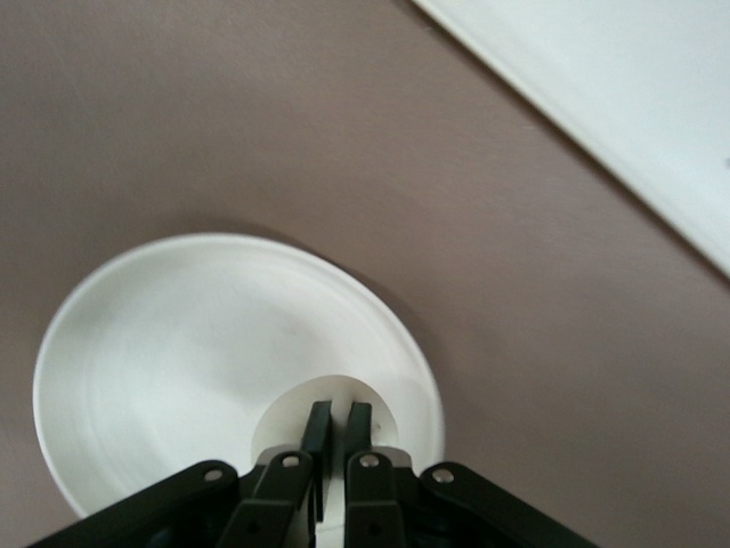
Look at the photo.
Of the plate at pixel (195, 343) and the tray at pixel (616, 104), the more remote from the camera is the plate.
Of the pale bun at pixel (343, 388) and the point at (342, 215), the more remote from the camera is the point at (342, 215).
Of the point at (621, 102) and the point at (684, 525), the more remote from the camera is the point at (684, 525).
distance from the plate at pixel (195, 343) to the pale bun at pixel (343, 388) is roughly 100 mm
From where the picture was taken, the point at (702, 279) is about 213 mm away.
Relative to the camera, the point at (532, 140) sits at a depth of 198 mm.
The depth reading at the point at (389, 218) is 209 mm.
